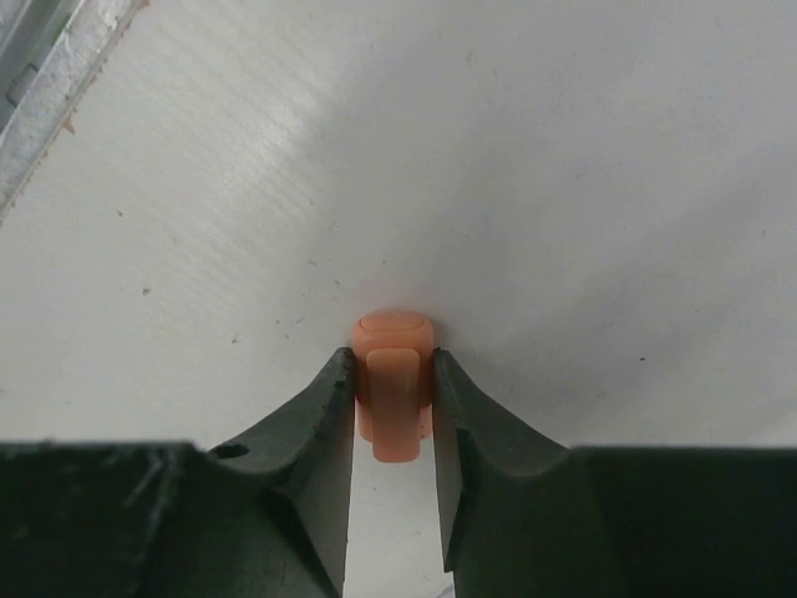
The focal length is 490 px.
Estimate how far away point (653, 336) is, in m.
0.150
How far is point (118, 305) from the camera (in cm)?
14.4
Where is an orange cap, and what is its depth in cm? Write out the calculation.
Location: (391, 341)
Edges: (393, 312), (393, 461)
Apparent size = 461 - 312 = 149 px
Real size: about 4.4 cm
Distance = focal length * real size / apparent size = 490 * 4.4 / 149 = 14.5 cm
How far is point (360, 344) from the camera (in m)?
0.132
